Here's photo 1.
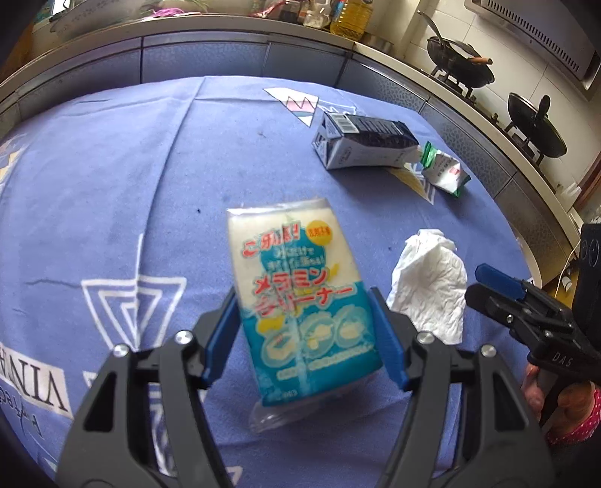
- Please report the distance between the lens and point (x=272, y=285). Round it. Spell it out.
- ten centimetres
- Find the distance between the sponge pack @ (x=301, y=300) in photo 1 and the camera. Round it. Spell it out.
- ten centimetres
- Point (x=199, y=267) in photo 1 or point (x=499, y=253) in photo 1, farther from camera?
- point (x=499, y=253) in photo 1
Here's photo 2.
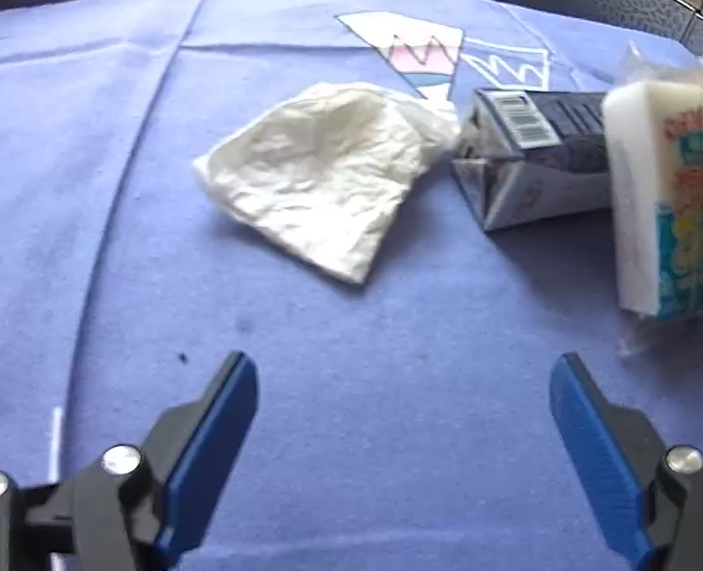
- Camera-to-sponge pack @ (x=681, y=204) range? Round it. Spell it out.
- fifteen centimetres
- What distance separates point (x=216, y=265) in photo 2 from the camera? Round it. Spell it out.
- eighteen centimetres
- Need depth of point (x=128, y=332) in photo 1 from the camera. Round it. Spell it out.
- ten centimetres
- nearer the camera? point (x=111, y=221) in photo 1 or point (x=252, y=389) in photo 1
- point (x=252, y=389) in photo 1
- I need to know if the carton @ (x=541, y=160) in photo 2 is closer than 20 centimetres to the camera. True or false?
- true
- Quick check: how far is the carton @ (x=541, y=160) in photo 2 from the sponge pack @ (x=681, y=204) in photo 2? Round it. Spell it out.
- six centimetres
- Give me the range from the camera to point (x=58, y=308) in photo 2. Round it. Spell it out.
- sixteen centimetres
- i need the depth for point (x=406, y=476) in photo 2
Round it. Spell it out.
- fourteen centimetres
